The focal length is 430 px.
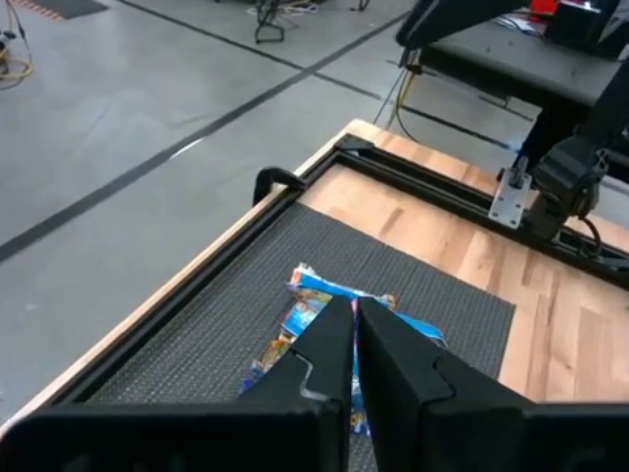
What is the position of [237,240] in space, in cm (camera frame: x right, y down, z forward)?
(-10.4, 0.6, 57.7)

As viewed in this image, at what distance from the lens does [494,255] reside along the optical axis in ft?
2.16

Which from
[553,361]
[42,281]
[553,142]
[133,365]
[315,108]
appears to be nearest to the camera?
[133,365]

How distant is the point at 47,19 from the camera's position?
10.030ft

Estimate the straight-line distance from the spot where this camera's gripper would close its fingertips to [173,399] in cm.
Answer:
37.5

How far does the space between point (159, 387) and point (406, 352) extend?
41.5 centimetres

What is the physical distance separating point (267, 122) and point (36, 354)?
1.67 metres

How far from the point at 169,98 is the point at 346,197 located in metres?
2.15

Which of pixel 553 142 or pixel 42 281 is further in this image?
pixel 42 281

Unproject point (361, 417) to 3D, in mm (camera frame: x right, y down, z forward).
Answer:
(46, 181, 421)

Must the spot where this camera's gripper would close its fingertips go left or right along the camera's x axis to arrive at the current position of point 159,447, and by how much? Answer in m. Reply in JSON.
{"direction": "left", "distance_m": 0.023}

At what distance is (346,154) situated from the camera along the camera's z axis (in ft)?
2.54

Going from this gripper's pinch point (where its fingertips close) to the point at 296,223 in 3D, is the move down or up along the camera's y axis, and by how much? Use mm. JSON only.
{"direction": "up", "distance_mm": 39}

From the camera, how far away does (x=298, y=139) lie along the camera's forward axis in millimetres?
2370

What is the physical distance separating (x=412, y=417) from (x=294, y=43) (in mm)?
3687

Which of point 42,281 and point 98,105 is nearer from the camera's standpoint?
point 42,281

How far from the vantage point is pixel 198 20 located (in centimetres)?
346.7

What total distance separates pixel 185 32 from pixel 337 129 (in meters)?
1.63

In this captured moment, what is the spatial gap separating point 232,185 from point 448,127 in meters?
1.55

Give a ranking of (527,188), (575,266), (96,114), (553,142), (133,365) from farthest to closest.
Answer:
1. (96,114)
2. (553,142)
3. (527,188)
4. (575,266)
5. (133,365)

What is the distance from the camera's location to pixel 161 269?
157.4 centimetres

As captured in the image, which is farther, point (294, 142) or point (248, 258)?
point (294, 142)

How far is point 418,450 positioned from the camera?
0.06 m

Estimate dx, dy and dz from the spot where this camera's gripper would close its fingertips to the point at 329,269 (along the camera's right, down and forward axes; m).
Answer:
(0.010, 0.025, 0.471)

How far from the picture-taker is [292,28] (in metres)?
3.63

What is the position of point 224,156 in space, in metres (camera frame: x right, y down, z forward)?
(-0.455, -0.403, 2.160)

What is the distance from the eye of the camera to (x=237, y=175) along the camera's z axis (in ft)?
6.77
